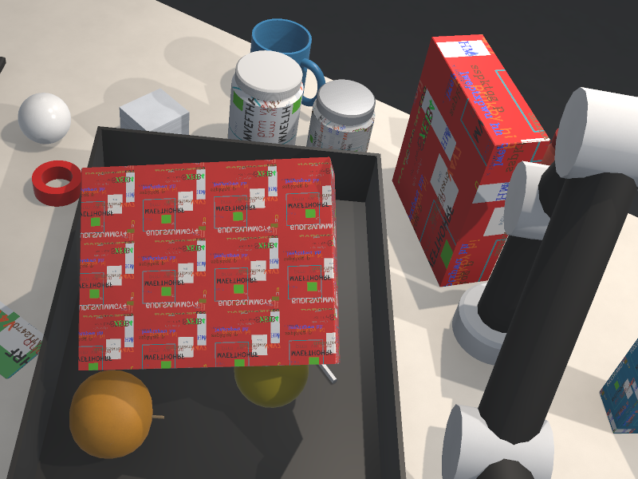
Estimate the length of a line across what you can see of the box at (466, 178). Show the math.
Physical size ≈ 23.5 cm
Opposite edges: (438, 281), (499, 60)
Size in the image = sqrt((499 - 438)^2 + (281 - 60)^2) = 229 px
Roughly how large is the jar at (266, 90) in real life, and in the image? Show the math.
Physical size ≈ 9.8 cm
Opposite edges: (262, 141), (270, 51)
Size in the image = sqrt((270 - 262)^2 + (141 - 51)^2) = 90 px
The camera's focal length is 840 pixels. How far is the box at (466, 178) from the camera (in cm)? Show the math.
Distance = focal length * physical size / size in the image = 840 * 23.5 / 229 = 86.2 cm
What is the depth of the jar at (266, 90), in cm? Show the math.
Distance = focal length * physical size / size in the image = 840 * 9.8 / 90 = 91.5 cm
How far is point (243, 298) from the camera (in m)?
0.664
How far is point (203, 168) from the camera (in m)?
0.682
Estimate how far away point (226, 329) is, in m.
0.662
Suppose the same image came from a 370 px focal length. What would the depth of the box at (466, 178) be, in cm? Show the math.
Distance = focal length * physical size / size in the image = 370 * 23.5 / 229 = 38.0 cm
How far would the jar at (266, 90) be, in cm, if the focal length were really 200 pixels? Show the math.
Distance = focal length * physical size / size in the image = 200 * 9.8 / 90 = 21.8 cm
